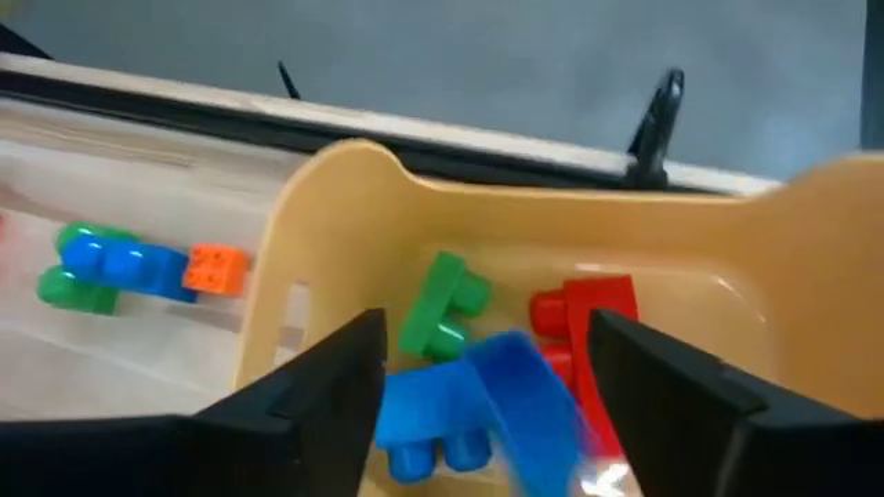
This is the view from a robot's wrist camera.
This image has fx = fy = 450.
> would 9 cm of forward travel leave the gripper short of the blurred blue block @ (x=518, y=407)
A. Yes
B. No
B
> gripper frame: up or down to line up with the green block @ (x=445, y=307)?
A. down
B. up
A
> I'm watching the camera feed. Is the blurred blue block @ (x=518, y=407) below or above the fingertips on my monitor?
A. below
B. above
A
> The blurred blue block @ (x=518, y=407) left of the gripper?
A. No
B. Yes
A
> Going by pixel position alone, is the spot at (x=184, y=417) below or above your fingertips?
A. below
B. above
A
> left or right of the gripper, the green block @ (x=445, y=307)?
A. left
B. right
A
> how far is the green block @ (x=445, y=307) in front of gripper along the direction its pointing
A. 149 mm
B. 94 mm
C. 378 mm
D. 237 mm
A
